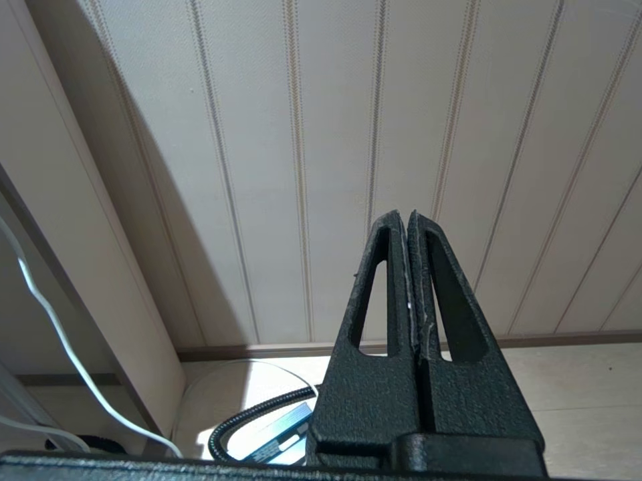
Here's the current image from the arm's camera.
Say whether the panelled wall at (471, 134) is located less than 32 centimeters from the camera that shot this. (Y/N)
N

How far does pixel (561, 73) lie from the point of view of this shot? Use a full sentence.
The photo places pixel (561, 73) at a depth of 65.3 centimeters.

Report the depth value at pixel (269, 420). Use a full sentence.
Along the camera's viewing axis, pixel (269, 420) is 102.2 centimeters out.

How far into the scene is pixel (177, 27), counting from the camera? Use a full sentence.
The distance from the camera to pixel (177, 27) is 65.0 centimeters.

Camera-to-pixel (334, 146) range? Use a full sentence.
Pixel (334, 146) has a depth from the camera of 77.0 centimeters.

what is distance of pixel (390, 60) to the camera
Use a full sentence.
From where the picture was taken, pixel (390, 60) is about 66.2 centimeters away.

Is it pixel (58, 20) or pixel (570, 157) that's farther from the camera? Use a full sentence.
Of pixel (58, 20) and pixel (570, 157), the one farther from the camera is pixel (570, 157).

